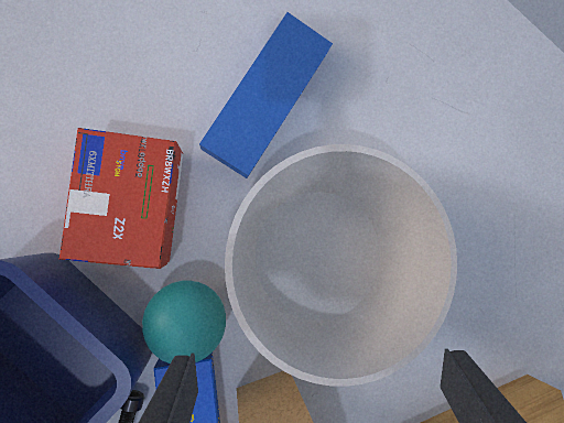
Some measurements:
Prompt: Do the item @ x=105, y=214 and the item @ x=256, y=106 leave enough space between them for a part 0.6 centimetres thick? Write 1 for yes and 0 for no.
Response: 1

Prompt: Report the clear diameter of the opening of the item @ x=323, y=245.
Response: 10.7 centimetres

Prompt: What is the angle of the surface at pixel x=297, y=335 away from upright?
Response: 20°

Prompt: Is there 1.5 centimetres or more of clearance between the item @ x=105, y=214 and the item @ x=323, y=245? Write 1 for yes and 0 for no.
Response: 1

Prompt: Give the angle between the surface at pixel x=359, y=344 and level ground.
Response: 74°

